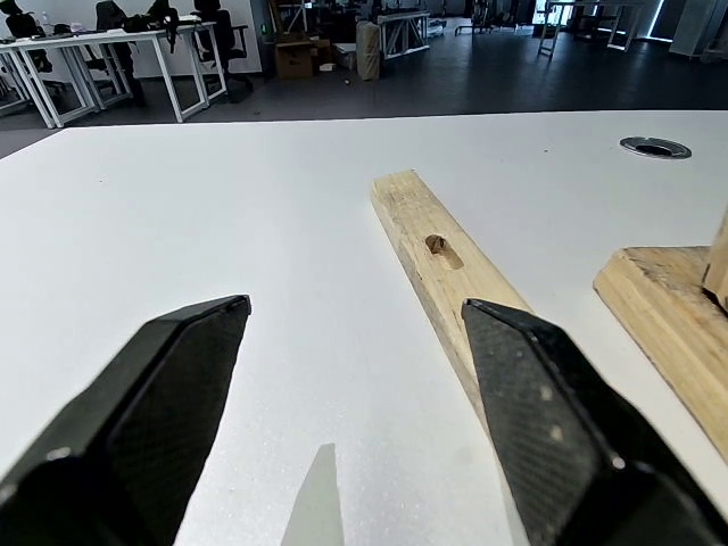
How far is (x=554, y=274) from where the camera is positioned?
7.66 inches

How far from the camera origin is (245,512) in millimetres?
112

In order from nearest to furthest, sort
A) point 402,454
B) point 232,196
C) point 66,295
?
point 402,454
point 66,295
point 232,196

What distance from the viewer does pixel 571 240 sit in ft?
0.716

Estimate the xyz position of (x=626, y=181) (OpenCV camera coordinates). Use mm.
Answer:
(210, -89, 278)

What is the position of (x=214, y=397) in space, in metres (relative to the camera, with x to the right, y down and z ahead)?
(-0.035, 0.024, 0.079)

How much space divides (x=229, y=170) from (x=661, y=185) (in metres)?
0.368

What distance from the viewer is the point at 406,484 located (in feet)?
0.379

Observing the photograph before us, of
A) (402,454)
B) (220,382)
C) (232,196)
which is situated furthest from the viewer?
(232,196)

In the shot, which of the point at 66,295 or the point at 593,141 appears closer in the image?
the point at 66,295

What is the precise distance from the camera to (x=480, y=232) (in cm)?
23.0

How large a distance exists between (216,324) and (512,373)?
6.6cm

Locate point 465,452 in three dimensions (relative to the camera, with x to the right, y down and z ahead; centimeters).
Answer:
(3.5, 5.7, 12.3)

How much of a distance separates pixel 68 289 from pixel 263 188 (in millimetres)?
153

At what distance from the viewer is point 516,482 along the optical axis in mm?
69

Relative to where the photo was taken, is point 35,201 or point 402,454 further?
point 35,201

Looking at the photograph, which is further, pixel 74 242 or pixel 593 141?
pixel 593 141

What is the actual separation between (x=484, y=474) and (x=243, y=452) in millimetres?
85

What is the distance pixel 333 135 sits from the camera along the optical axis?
387 millimetres

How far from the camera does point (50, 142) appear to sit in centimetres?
41.6

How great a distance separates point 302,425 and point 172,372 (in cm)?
8.0

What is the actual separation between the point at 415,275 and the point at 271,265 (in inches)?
3.55

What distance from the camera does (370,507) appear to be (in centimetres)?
11.1
